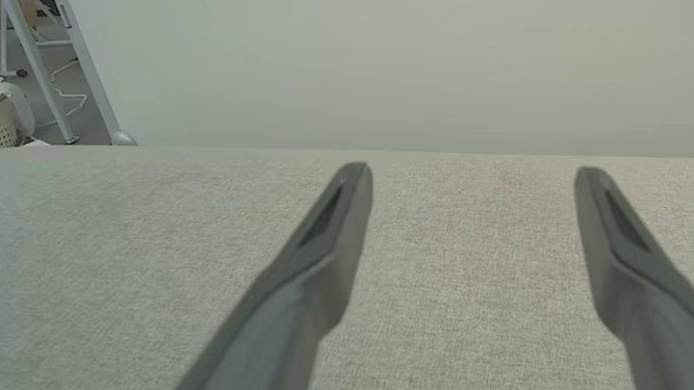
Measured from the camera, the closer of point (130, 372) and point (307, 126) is point (130, 372).
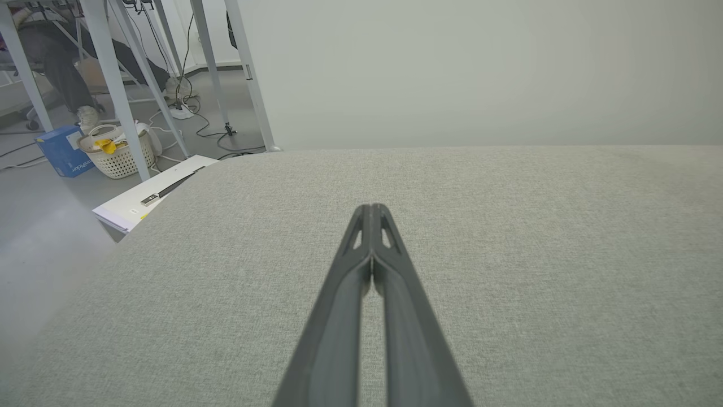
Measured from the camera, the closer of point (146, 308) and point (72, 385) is point (72, 385).
